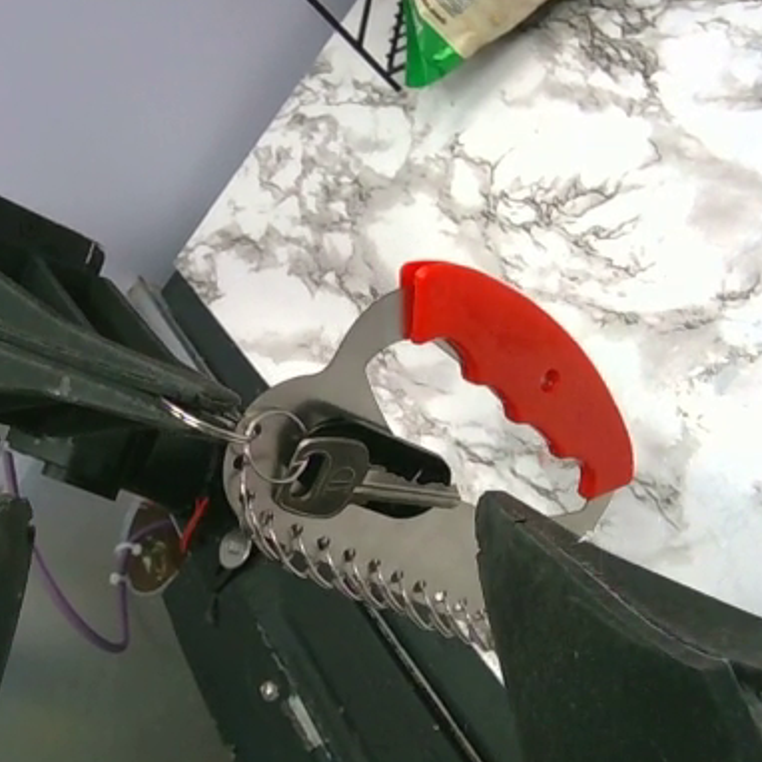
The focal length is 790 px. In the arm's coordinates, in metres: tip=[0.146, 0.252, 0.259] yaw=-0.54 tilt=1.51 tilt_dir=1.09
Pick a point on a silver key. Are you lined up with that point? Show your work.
Silver key: pixel (344, 479)
Going straight down, the gripper lands at: (714, 726)
Offset right in the image ≈ -0.008 m
Offset up in the image ≈ 0.027 m
Image right, in the arm's axes = (cos(yaw), sin(yaw)) = (cos(-0.54), sin(-0.54)) = (0.858, -0.514)
Image up, in the arm's axes = (-sin(yaw), cos(yaw)) = (0.514, 0.858)
Move = offset right × image right + offset up × image up = -0.008 × (0.858, -0.514) + 0.027 × (0.514, 0.858) = (0.007, 0.027) m
Target = tip + move = (0.146, 0.252) + (0.007, 0.027) = (0.153, 0.279) m
Distance to move = √(0.007² + 0.027²) = 0.028 m
Lined up (within 0.02 m)? 0.028 ≥ 0.02, so no
